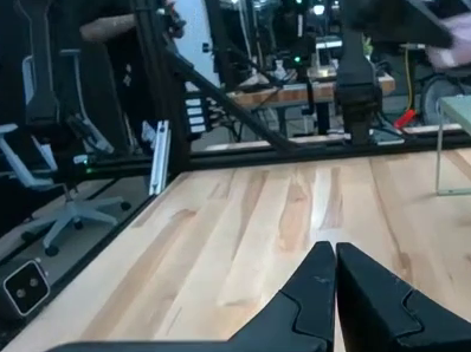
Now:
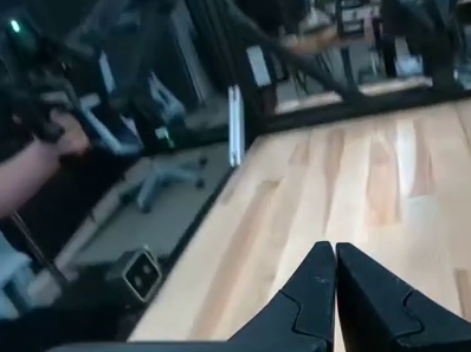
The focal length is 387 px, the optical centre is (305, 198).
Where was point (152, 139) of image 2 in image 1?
[67, 163]
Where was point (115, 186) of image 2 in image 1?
[18, 226]
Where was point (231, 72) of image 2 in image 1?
[163, 108]
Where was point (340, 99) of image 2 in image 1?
[268, 145]
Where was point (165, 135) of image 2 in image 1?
[83, 161]
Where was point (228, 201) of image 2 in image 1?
[143, 224]
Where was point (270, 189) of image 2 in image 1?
[186, 217]
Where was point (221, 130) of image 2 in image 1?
[145, 162]
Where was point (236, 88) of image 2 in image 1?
[165, 122]
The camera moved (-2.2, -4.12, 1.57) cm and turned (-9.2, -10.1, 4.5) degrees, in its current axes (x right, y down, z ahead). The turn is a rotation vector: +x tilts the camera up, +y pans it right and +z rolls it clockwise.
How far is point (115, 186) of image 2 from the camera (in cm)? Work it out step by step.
Match in image 1: (18, 226)
Lens distortion: small
Corrected for the turn = (18, 226) rotated by (9.2, 10.1, -4.5) degrees = (113, 182)
Disparity in y = 182 − 186 = -4 px, too small to triangulate
Depth ≈ 273.5 cm
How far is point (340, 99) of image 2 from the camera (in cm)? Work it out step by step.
Match in image 1: (268, 145)
Lens distortion: small
Corrected for the turn = (268, 145) rotated by (9.2, 10.1, -4.5) degrees = (330, 80)
Disparity in y = 80 − 99 = -19 px
Pixels from centre = 80 − 198 = -118 px
Depth = (focal length × move down − pixels from centre × move ahead) ÷ disparity = (387 × (-4.12) − (-118) × 1.57) ÷ (-19) = (-1594.44 − (-185.26)) ÷ (-19) = -1409.18 ÷ (-19) = 74.2 cm
